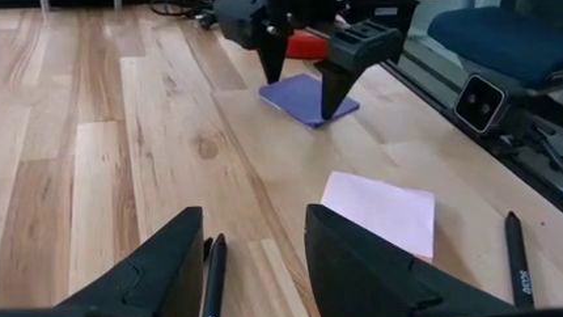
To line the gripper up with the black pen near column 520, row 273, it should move one hundred eighty-three millimetres right and one hundred ten millimetres down.
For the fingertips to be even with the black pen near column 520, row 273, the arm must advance one hundred thirty-three millimetres.
